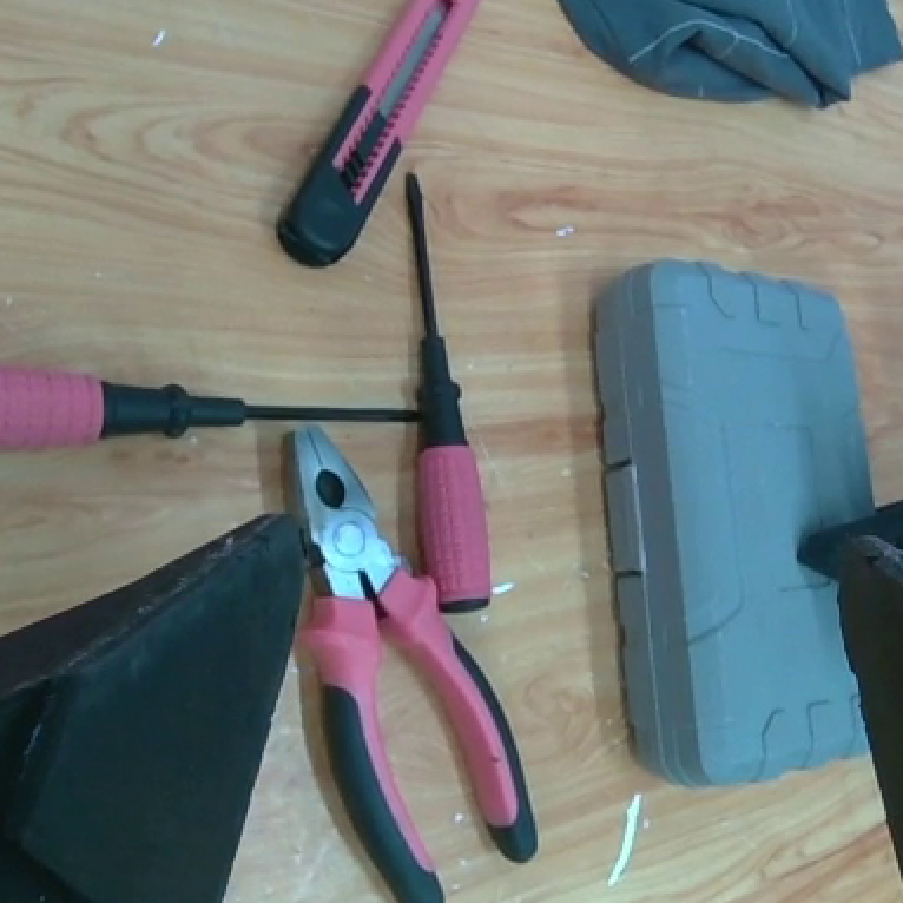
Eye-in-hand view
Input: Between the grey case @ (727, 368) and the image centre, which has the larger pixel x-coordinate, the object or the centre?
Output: the object
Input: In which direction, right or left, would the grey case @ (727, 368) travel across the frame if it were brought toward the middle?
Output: left
